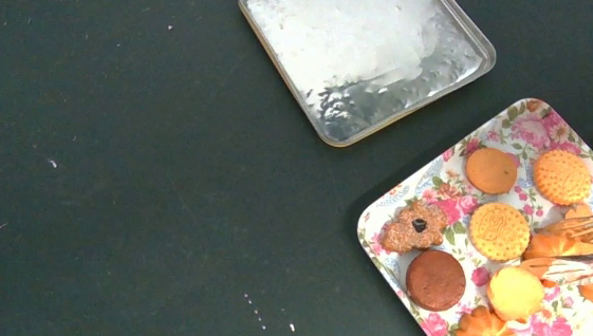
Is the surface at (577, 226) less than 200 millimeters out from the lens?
No.

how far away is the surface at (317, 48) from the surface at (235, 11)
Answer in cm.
I'd say 8.5 centimeters.

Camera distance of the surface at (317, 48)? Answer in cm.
The surface at (317, 48) sits about 41.7 centimeters away.

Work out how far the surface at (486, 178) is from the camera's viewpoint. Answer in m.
Depth: 0.368 meters.

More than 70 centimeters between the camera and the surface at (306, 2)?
No.

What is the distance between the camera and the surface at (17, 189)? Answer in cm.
I'd say 36.8 centimeters.

